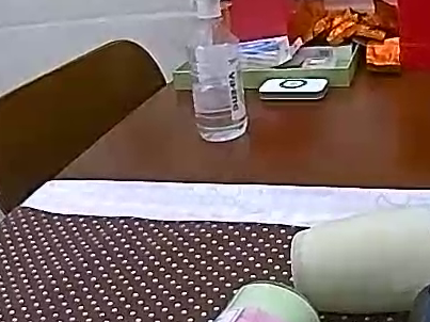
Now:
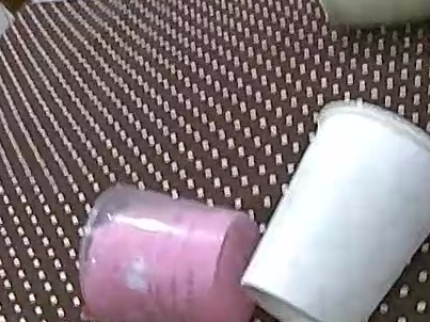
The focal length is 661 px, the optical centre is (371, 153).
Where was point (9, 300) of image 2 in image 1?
out of view
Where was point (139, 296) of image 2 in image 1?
out of view
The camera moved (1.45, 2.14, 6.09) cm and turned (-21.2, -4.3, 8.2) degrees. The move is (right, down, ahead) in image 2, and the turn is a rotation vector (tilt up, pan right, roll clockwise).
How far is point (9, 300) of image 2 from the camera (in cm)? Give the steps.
Same point in image 1: out of view, so can't triangulate
Depth by eye: about 34.5 cm
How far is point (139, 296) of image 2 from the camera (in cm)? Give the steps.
Same point in image 1: out of view, so can't triangulate
Depth by eye: about 27.3 cm
